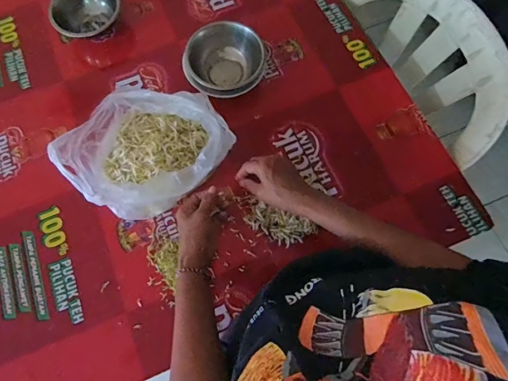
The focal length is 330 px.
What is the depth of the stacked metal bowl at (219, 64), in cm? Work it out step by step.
Edges: (181, 59), (266, 59)
Actual size ≈ 15.5 cm
Size in the image = 266 - 181 = 85 px
Depth = focal length · actual size / size in the image = 330 · 15.5 / 85 = 60.2 cm
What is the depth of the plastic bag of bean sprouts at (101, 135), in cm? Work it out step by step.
Edges: (85, 198), (207, 96)
Actual size ≈ 25.4 cm
Size in the image = √((207 - 85)² + (198 - 96)²) = 159 px
Depth = focal length · actual size / size in the image = 330 · 25.4 / 159 = 52.7 cm
